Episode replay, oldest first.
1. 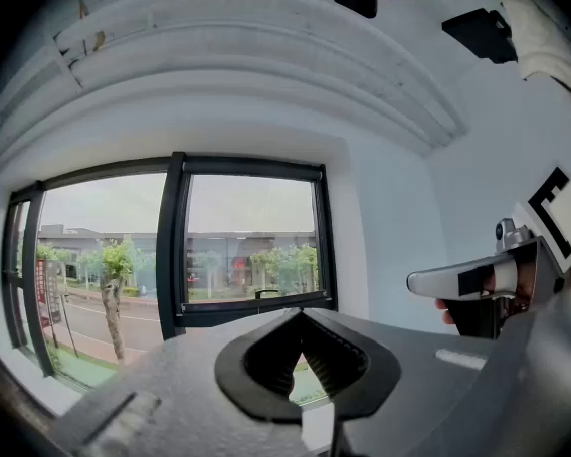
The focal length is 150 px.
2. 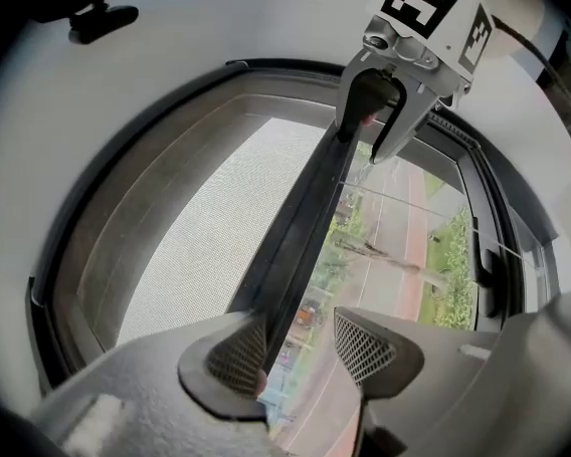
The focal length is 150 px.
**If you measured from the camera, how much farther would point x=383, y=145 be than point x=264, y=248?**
approximately 0.8 inches

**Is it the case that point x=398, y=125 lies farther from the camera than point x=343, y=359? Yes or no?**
yes

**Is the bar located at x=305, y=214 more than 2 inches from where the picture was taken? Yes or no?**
yes

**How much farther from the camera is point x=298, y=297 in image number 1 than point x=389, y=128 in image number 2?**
26.3 inches

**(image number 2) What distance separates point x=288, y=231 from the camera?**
approximately 4.3 inches

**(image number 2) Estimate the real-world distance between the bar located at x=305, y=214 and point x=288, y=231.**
approximately 0.7 inches

